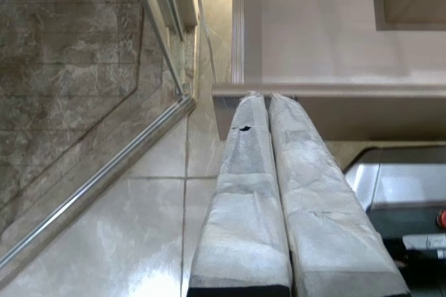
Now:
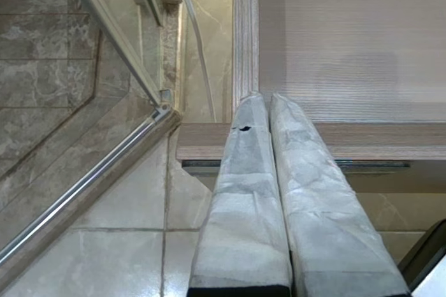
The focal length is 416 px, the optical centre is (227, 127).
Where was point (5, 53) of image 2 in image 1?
[75, 59]
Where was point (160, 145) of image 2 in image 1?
[182, 122]
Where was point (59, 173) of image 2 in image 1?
[115, 139]
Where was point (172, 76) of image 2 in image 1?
[190, 75]
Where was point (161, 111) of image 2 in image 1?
[184, 98]
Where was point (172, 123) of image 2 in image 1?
[190, 107]
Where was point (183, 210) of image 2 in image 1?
[198, 165]
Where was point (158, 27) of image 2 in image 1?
[181, 42]
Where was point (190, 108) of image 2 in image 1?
[202, 98]
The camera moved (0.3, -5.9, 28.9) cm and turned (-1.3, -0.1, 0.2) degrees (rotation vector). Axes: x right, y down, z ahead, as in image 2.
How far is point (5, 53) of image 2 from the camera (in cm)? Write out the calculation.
Same point in image 1: (75, 59)
Lens distortion: small
Corrected for the turn = (75, 59) rotated by (1.3, 0.1, -0.2) degrees = (75, 50)
Shift in x = 75 − 5 = 70 px
Pixels from centre = 75 − 227 = -152 px
Depth = (focal length × move right − pixels from centre × move ahead) / shift = (416 × 0.3 − (-152) × 28.9) / 70 = (124.8 − (-4392.8)) / 70 = 4517.6 / 70 = 64.5 cm
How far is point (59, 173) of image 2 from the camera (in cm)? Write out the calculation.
Same point in image 1: (115, 139)
Lens distortion: small
Corrected for the turn = (115, 139) rotated by (1.3, 0.1, -0.2) degrees = (116, 130)
Shift in x = 116 − 59 = 57 px
Pixels from centre = 116 − 227 = -111 px
Depth = (focal length × move right − pixels from centre × move ahead) / shift = (416 × 0.3 − (-111) × 28.9) / 57 = (124.8 − (-3207.9)) / 57 = 3332.7 / 57 = 58.5 cm
